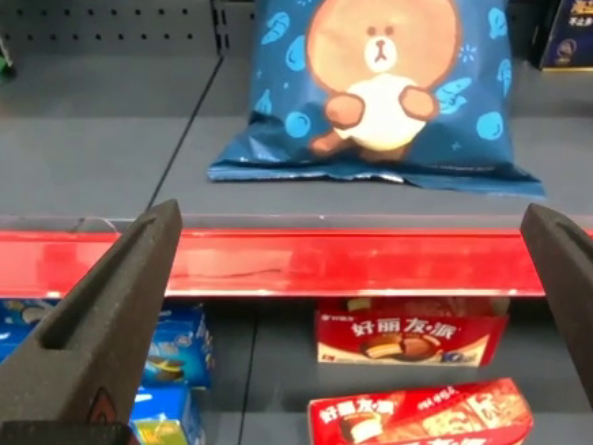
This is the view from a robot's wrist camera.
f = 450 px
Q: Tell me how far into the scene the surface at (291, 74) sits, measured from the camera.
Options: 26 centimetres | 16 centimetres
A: 26 centimetres
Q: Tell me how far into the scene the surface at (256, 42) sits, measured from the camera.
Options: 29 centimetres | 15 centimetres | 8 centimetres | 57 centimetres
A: 29 centimetres
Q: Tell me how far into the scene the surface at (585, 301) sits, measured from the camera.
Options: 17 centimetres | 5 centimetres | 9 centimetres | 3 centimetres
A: 9 centimetres
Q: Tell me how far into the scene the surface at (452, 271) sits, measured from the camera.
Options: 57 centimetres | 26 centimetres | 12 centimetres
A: 26 centimetres
